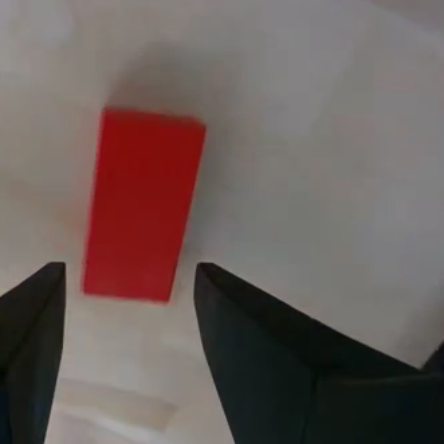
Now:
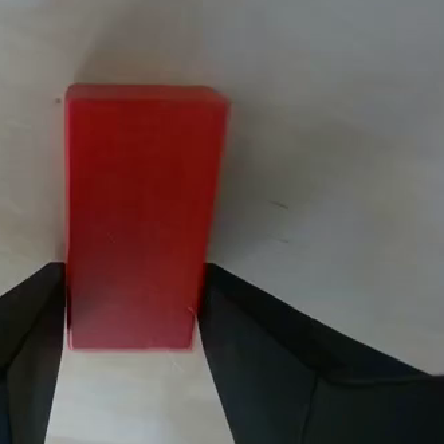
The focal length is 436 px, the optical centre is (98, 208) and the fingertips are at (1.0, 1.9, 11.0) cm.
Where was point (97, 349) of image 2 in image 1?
[100, 296]
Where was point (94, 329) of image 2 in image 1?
[100, 281]
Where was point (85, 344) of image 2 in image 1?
[92, 291]
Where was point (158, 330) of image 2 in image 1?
[148, 286]
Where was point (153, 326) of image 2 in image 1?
[144, 283]
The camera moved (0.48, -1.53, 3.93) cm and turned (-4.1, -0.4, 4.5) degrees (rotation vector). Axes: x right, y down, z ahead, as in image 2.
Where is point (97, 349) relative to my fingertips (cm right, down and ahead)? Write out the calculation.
Same point in image 1: (100, 296)
Lens distortion: small
With the camera's turn undone = (100, 296) rotated by (4.1, 0.4, -4.5) degrees = (109, 263)
Shift in y = 263 - 349 = -86 px
Pixels from centre = 263 - 208 = 55 px
Depth = (focal length * move down - pixels from centre * move ahead) / shift = (436 * (-1.53) - 55 * 3.93) / (-86) = (-667.08 - 216.15) / (-86) = -883.23 / (-86) = 10.3 cm
Right of the camera = (x - centre x) * depth / focal length = (97 - 98) * 10.3 / 436 = 0.0 cm
Down from the camera = (y - centre y) * depth / focal length = (349 - 208) * 10.3 / 436 = 3.3 cm
Offset = (right, down, depth) - fingertips = (0.0, 3.3, 10.3) - (1.0, 1.9, 11.0) = (-1.0, 1.4, -0.7) cm
Between the fingers? maybe
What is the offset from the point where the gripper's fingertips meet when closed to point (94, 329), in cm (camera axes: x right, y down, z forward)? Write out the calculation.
Same point in image 1: (100, 281)
Lens distortion: small
With the camera's turn undone = (100, 281) rotated by (4.1, 0.4, -4.5) degrees = (107, 249)
Shift in y = 249 - 329 = -80 px
Pixels from centre = 249 - 208 = 41 px
Depth = (focal length * move down - pixels from centre * move ahead) / shift = (436 * (-1.53) - 41 * 3.93) / (-80) = (-667.08 - 161.13) / (-80) = -828.21 / (-80) = 10.4 cm
Right of the camera = (x - centre x) * depth / focal length = (94 - 98) * 10.4 / 436 = -0.1 cm
Down from the camera = (y - centre y) * depth / focal length = (329 - 208) * 10.4 / 436 = 2.9 cm
Offset = (right, down, depth) - fingertips = (-0.1, 2.9, 10.4) - (1.0, 1.9, 11.0) = (-1.1, 1.0, -0.6) cm
Between the fingers? yes
